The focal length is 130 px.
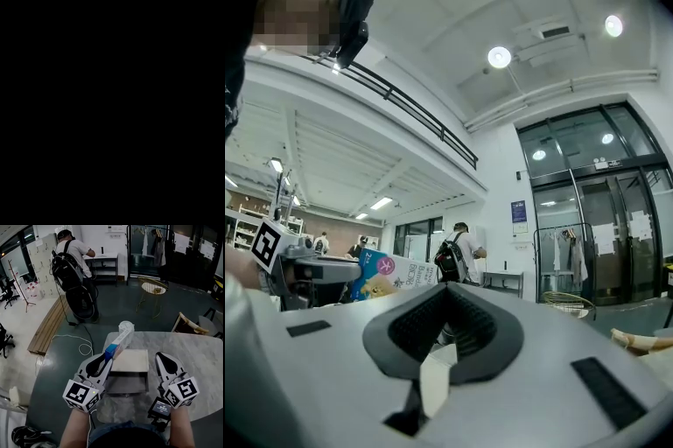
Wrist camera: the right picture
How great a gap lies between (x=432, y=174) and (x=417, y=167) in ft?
0.992

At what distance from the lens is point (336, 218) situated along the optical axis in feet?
14.690

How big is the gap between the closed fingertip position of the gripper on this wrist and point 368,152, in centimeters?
257.4

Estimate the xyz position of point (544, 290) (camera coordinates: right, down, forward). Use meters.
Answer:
(1.855, 1.310, 2.096)

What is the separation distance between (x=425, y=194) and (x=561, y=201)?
3319mm

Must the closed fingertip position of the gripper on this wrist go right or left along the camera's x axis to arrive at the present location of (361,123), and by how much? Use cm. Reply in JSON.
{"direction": "left", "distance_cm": 103.4}

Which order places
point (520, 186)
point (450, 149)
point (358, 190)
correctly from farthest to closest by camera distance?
point (358, 190) > point (520, 186) > point (450, 149)

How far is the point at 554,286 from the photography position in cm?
200.8

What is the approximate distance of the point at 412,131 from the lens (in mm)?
1610

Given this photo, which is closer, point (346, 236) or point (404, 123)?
point (404, 123)

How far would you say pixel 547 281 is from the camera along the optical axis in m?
2.110

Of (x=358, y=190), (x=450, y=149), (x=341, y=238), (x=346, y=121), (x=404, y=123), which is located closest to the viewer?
(x=346, y=121)

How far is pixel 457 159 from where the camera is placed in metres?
2.272

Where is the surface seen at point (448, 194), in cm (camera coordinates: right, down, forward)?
(-1.2, -80.2, 355.3)

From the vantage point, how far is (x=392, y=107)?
135.3 cm

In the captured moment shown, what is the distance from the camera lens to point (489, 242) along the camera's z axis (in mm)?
2801

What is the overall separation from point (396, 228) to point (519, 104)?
6.320m

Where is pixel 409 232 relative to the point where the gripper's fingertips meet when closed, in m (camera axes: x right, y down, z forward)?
(-1.633, 0.297, 5.208)

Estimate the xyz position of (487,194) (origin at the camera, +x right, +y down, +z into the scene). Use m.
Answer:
(0.947, -0.710, 3.097)

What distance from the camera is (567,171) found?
2.146m

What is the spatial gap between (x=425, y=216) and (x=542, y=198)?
350.0cm

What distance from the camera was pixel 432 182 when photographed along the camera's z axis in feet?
9.532

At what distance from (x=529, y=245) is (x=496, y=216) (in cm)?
95.0

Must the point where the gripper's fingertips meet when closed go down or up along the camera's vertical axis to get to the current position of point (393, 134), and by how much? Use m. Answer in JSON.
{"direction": "up", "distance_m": 1.233}

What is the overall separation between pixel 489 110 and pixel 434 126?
2070 millimetres

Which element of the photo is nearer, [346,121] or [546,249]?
[346,121]
